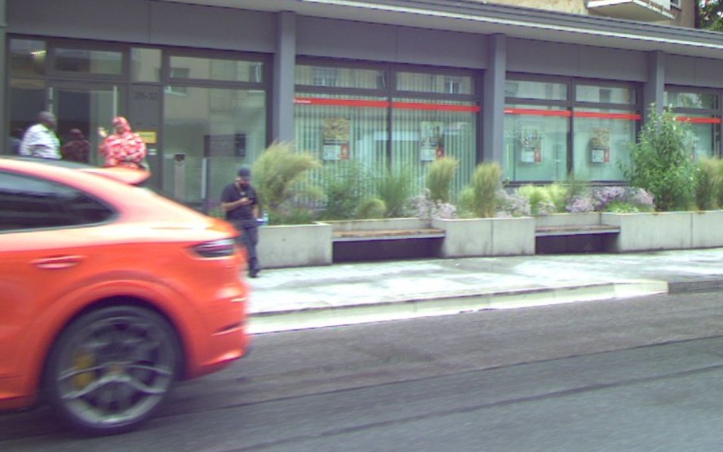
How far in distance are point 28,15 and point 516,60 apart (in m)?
10.4

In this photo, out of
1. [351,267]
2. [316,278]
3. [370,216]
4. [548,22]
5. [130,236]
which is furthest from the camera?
[548,22]

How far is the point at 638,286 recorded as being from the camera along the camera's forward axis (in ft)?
34.8

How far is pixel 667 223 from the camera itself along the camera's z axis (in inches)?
594

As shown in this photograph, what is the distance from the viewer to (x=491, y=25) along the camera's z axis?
17624 mm

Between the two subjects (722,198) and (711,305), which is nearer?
(711,305)

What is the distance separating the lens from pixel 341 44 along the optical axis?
53.7 ft

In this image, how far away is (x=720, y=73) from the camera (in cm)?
2151

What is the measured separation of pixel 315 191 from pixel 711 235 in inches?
329

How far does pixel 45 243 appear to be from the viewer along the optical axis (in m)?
4.77

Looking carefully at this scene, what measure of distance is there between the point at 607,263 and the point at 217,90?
30.8 feet

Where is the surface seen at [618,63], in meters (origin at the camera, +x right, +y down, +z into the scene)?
(6.63, -4.01, 19.74)

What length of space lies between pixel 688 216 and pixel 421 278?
310 inches

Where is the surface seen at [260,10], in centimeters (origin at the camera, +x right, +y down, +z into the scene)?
(-199, -408, 1555)

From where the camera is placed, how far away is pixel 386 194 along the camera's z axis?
527 inches

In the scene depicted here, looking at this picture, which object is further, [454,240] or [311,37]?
[311,37]

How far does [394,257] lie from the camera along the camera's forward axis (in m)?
11.9

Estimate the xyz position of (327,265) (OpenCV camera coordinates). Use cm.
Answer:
(-45, 50, 1111)

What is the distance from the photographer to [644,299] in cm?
938

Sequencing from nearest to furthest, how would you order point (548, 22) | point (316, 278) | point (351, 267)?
point (351, 267) → point (316, 278) → point (548, 22)

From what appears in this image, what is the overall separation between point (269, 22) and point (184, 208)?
36.3 ft

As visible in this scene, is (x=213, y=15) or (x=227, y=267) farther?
(x=213, y=15)

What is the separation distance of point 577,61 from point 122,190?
16.0 m
